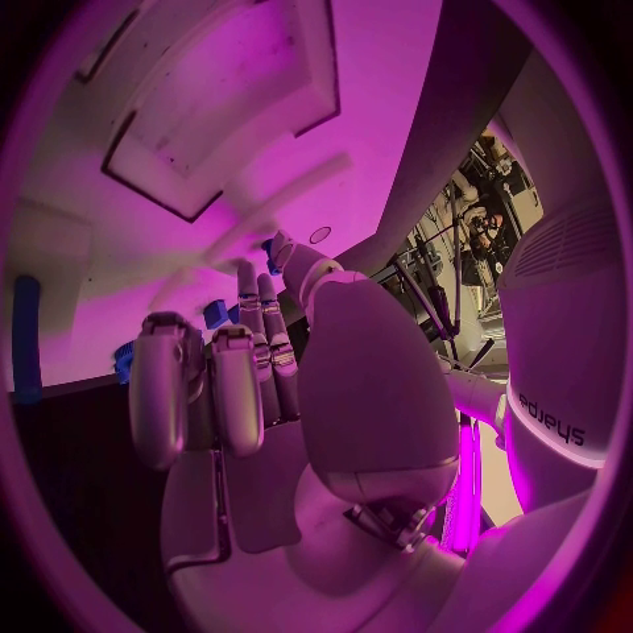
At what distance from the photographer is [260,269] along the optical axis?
0.154 metres

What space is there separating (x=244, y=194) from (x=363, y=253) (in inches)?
11.05

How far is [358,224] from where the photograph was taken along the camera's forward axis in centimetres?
18.8

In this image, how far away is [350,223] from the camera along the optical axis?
173 mm

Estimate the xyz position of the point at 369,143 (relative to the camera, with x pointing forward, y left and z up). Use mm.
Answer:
(88, -37, 87)

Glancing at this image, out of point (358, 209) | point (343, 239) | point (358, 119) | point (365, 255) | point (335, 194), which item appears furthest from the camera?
point (365, 255)

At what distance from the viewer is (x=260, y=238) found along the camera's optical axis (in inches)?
4.57

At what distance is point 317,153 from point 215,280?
108 millimetres

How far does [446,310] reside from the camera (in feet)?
1.933

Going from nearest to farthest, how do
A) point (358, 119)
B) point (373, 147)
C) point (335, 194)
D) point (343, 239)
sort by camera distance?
point (358, 119)
point (373, 147)
point (335, 194)
point (343, 239)

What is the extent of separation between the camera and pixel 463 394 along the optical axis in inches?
14.34

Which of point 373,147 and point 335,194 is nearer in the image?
point 373,147

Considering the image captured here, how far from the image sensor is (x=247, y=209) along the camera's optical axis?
3.64 inches

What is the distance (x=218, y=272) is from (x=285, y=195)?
0.236 ft

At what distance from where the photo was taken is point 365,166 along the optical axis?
4.22 inches

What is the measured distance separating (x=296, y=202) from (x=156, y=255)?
0.291 feet

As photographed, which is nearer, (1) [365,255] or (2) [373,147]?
(2) [373,147]

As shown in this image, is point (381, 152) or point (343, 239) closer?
point (381, 152)

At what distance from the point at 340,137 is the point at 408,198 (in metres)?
0.163

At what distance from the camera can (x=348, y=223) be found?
17.0cm

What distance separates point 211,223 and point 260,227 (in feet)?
0.102

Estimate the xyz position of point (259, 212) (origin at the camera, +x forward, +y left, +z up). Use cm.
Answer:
(9.8, 3.1, 5.0)

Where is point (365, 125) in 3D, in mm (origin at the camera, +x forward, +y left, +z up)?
(75, -30, 85)
